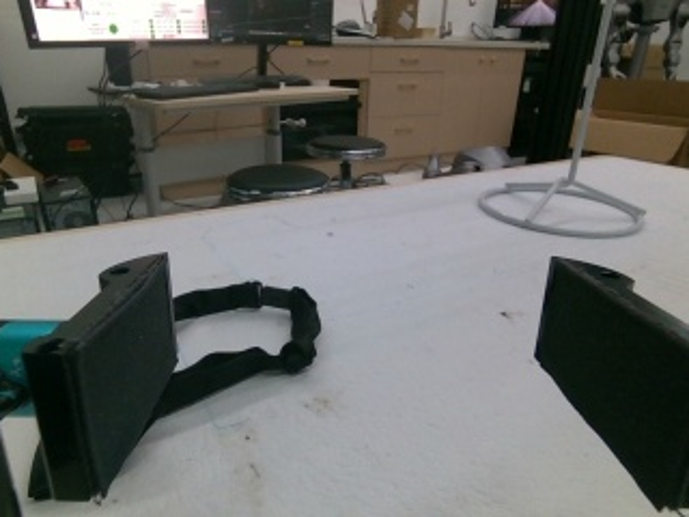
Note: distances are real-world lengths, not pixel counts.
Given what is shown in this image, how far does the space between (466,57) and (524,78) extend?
2.061 ft

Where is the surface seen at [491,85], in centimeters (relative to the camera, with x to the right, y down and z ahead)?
(103.5, -122.8, 338.3)

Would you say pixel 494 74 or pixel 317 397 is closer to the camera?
pixel 317 397

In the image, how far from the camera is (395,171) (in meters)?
3.16

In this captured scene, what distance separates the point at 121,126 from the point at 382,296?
2.45m

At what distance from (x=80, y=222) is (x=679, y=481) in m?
1.67

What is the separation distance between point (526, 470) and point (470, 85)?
11.266ft

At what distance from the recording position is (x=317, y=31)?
6.337ft

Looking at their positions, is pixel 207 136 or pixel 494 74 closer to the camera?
pixel 207 136

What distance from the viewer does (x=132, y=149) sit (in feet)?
7.86

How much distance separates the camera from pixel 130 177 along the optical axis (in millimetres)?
2423

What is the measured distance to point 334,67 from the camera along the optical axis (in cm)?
264.9

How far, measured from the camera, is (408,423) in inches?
7.36

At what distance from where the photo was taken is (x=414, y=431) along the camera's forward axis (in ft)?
0.60

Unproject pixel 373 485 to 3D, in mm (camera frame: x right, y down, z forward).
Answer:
(10, 77, 159)

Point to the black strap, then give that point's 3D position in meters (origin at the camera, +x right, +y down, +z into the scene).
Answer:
(304, 317), at (-0.021, 0.030, 0.235)

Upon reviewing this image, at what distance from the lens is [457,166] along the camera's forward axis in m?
2.65

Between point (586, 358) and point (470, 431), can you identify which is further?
point (470, 431)
